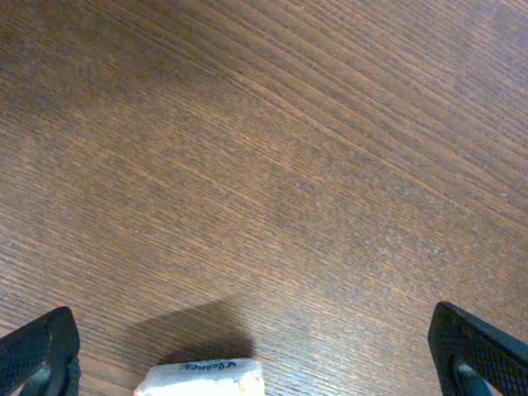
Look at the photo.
Give the two-axis move, ignoring depth, that centers the gripper on the white packet at <229, 377>.

1.0 cm to the left and 6.1 cm down should do it.

How far back from the lens is the white packet at <229, 377>?

The camera is 14.9 cm from the white packet at <229, 377>.

